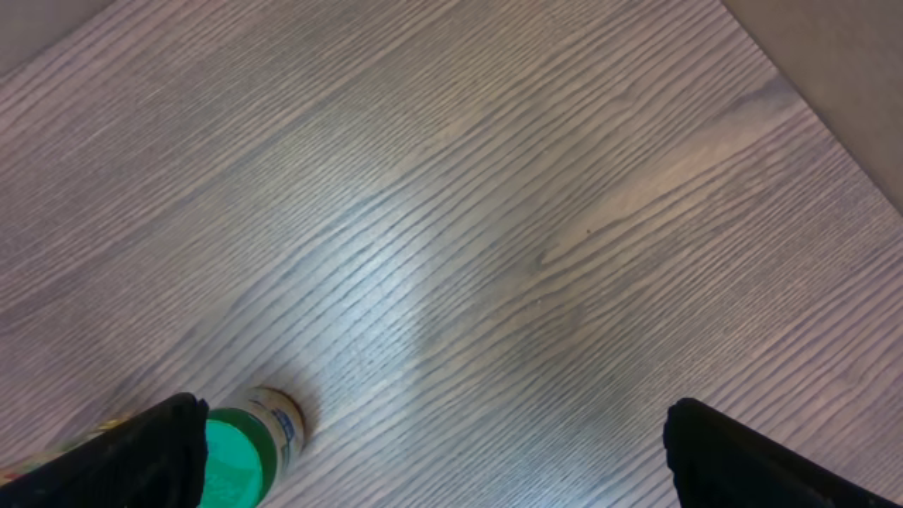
Prompt: Please state the horizontal and vertical adjustment that aligns the gripper's axis with the green-lidded jar. Use cm.
Response: 11.6 left, 13.9 down

Prompt: How far is the green-lidded jar in front of your fingers, counting only the direction they point? Use cm.
Response: 13.3

